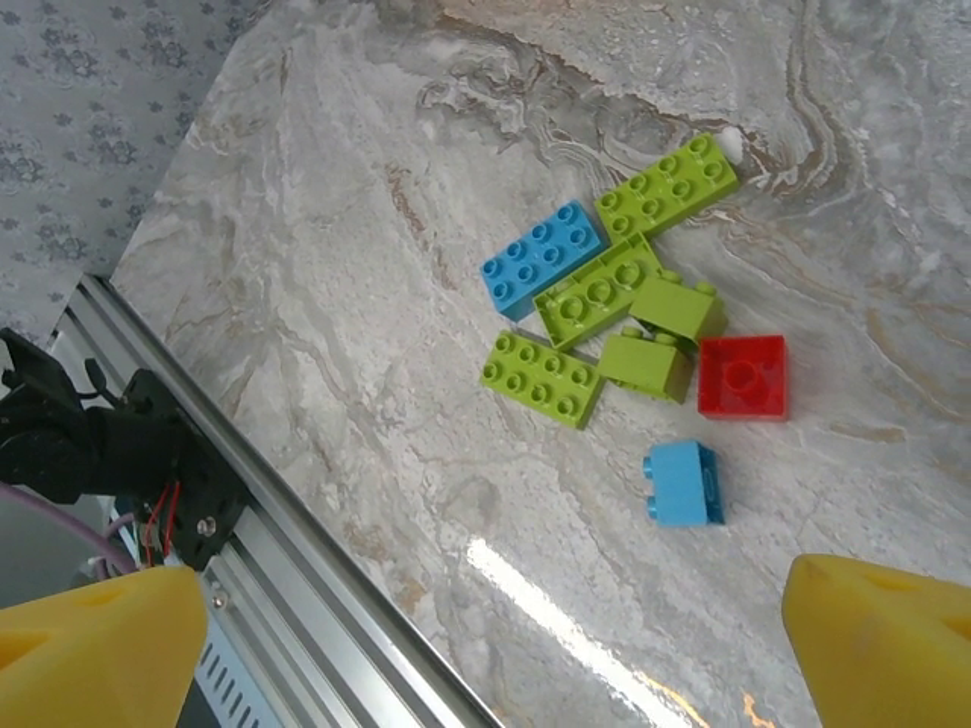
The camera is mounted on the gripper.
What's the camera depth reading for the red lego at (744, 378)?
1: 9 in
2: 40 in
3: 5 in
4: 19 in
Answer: 1: 9 in
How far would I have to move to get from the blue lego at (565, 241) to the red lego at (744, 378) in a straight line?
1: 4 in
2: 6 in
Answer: 1: 4 in
